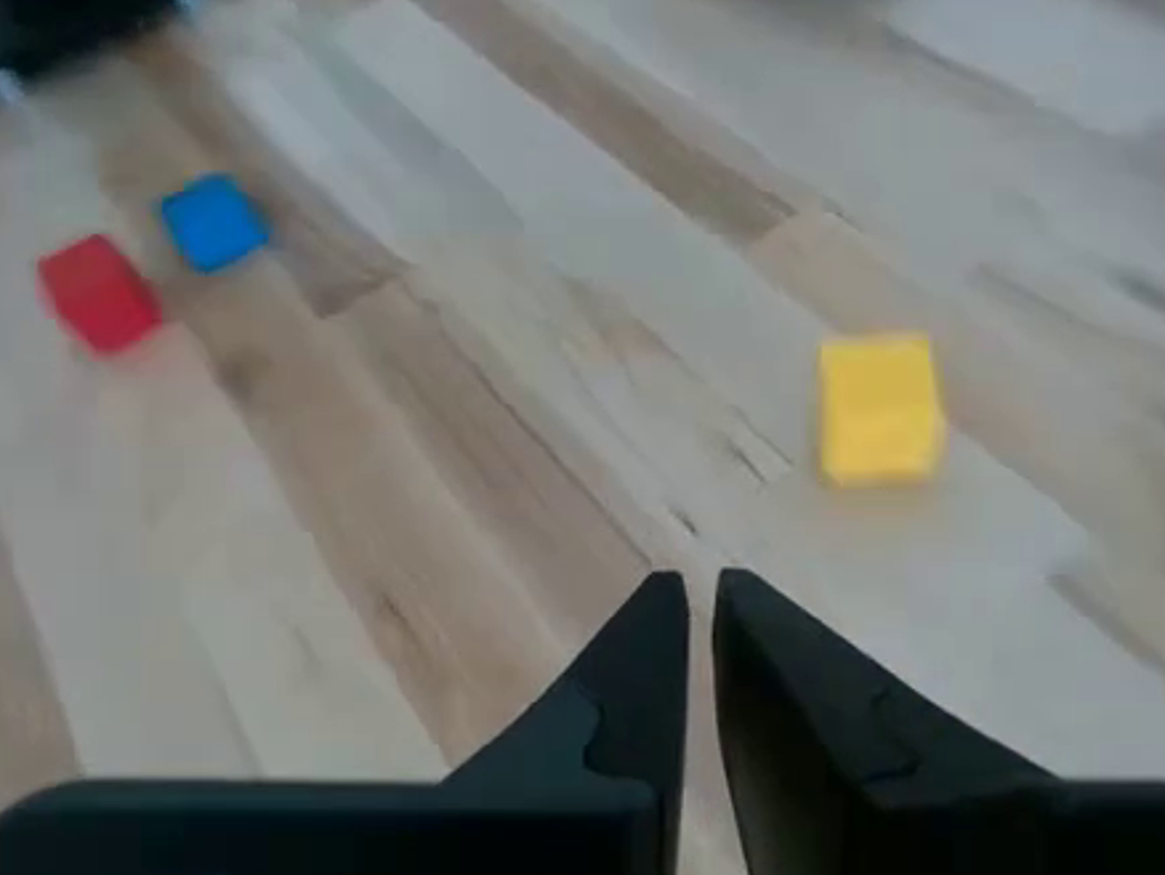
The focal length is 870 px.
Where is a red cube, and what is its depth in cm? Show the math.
Position in the image: (97, 291)
Opposite edges: (66, 246), (132, 345)
Span in pixels = sqrt((132 - 66)^2 + (345 - 246)^2) = 119 px
True span: about 4.3 cm
Depth = focal length * true span / span in pixels = 870 * 4.3 / 119 = 31.4 cm
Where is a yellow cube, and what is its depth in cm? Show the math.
Position in the image: (879, 408)
Opposite edges: (873, 333), (884, 484)
Span in pixels = sqrt((884 - 873)^2 + (484 - 333)^2) = 151 px
True span: about 4.2 cm
Depth = focal length * true span / span in pixels = 870 * 4.2 / 151 = 24.2 cm
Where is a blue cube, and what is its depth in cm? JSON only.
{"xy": [216, 219], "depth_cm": 34.2}
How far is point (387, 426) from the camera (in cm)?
29.1
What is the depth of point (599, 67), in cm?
37.2
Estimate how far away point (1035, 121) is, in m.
0.309
